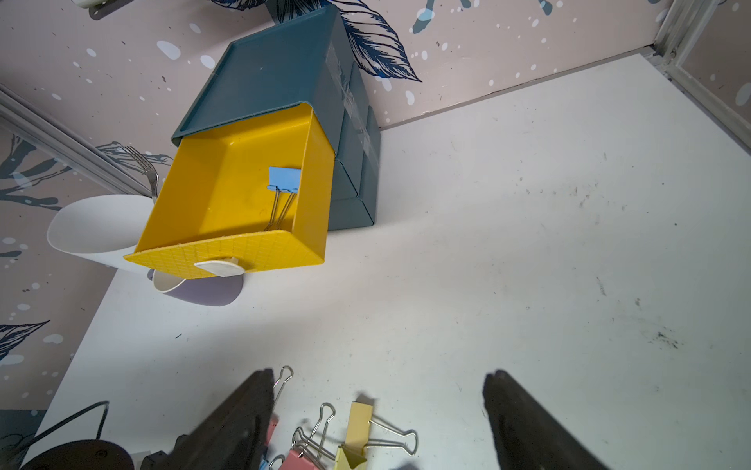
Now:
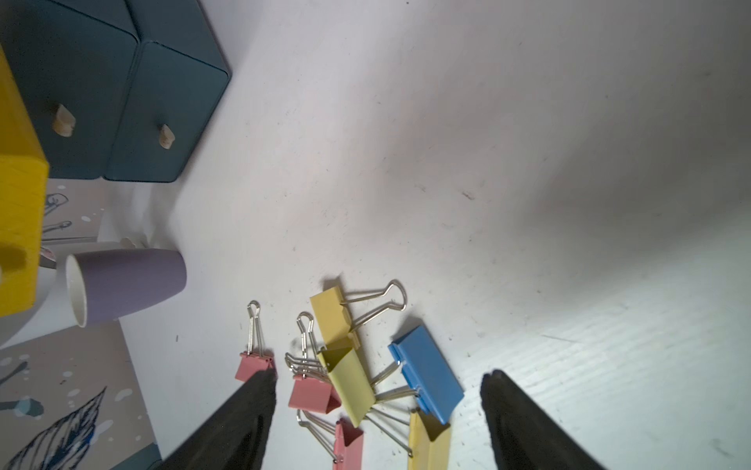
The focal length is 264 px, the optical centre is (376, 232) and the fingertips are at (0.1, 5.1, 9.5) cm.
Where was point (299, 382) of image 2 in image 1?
[294, 458]
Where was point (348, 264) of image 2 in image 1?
[386, 396]
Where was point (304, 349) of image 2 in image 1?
[313, 433]
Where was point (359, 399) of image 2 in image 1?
out of view
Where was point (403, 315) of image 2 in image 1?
[406, 460]
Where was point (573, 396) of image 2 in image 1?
out of view
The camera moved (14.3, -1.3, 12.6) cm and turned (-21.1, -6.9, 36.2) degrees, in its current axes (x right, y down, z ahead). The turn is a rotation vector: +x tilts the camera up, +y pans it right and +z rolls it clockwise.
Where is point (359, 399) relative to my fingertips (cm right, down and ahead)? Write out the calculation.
In image 1: out of view, so can't triangulate
Depth ≈ 20.4 cm
Right of the camera ≈ -1.3 cm
Down from the camera ≈ 12.0 cm
Offset = (right, down, depth) - fingertips = (-1.3, 12.0, 20.4) - (0.1, 5.1, 9.5) = (-1.4, 6.9, 10.9) cm
Between the fingers? no
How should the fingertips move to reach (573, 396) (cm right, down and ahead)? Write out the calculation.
In image 1: out of view, so can't triangulate
Depth ≈ 14.4 cm
Right of the camera ≈ 10.8 cm
Down from the camera ≈ 8.4 cm
Offset = (right, down, depth) - fingertips = (10.8, 8.4, 14.4) - (0.1, 5.1, 9.5) = (10.7, 3.3, 4.9) cm
Between the fingers? no
